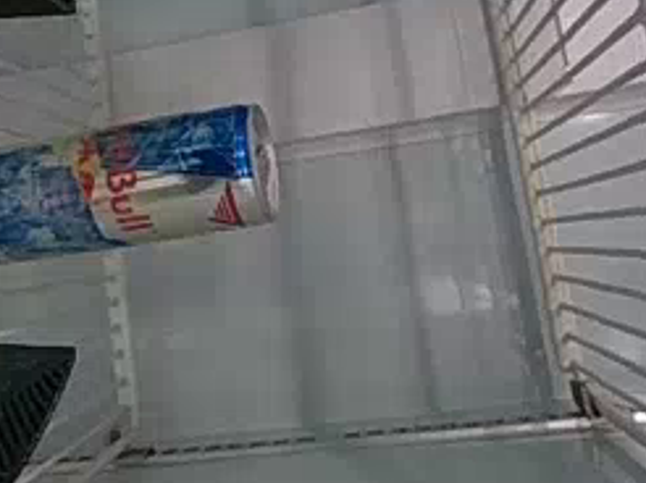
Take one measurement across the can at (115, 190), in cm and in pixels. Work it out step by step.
Actual size ≈ 4.9 cm
Opposite edges: (105, 129), (124, 246)
Size in the image = √((124 - 105)² + (246 - 129)²) = 119 px
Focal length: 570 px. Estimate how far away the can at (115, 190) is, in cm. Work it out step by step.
Depth = focal length × actual size / size in the image = 570 × 4.9 / 119 = 23.5 cm
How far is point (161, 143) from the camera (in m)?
0.226
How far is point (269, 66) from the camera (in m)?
0.395
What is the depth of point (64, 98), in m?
0.408
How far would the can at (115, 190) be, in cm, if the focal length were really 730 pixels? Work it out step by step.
Depth = focal length × actual size / size in the image = 730 × 4.9 / 119 = 30.1 cm
